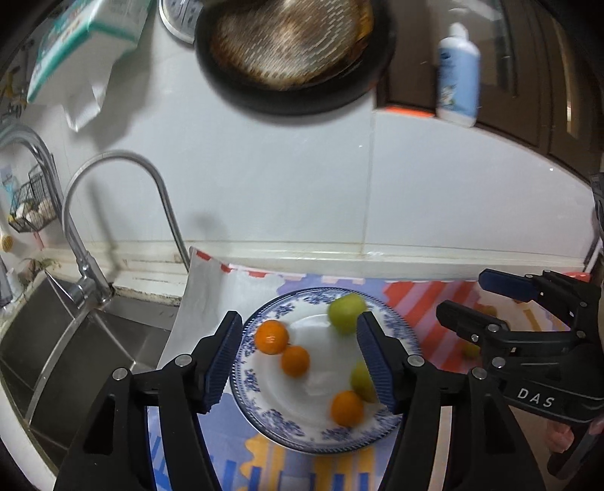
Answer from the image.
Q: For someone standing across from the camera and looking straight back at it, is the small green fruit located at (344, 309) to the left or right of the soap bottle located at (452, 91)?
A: right
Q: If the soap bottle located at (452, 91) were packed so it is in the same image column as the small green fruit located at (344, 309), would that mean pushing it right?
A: no
